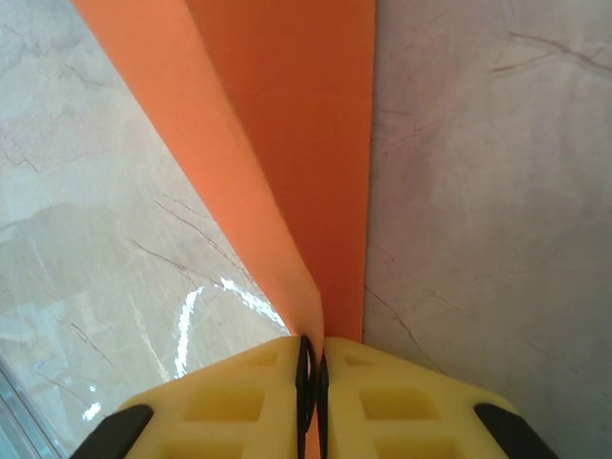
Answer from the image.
1. Looking at the image, how far left or right of the fingertips is the orange paper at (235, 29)?
left: 1.5 centimetres
2. According to the camera on the gripper, do we move up or down to point at the orange paper?
up
3. Teleop check — nudging the hand 5 centimetres forward, would it still be short of the orange paper? Write 1 for yes and 0 for no.
0
